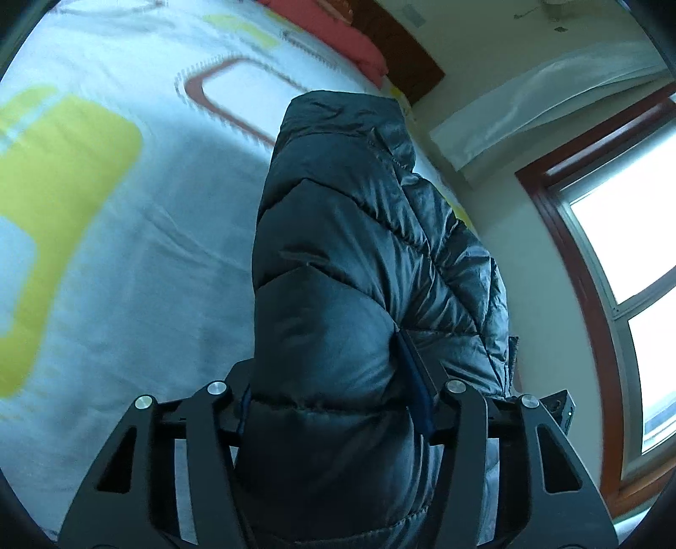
> How far does the white patterned bed sheet at column 127, row 254 lie from the point of view of this shot? In millimeters, please.
roughly 120 mm
> How far are the spot at pixel column 189, row 359 and the white patterned bed sheet at column 127, row 254 from each other? In millimeters, please.
roughly 75 mm
> What depth would a depth sensor at the camera report for the spot at pixel column 301, row 382? In millimeters, please.
roughly 80 mm
